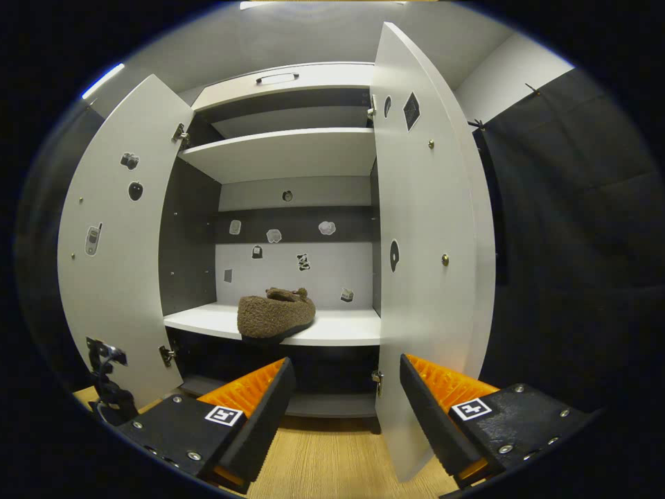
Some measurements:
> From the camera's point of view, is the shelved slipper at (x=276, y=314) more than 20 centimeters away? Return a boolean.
true
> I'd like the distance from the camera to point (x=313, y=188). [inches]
26.3 inches
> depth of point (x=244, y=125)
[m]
0.544 meters
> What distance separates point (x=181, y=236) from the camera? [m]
0.477 meters
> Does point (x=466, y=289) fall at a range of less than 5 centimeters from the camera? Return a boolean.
false
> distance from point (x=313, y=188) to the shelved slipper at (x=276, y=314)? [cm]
46.8 centimeters
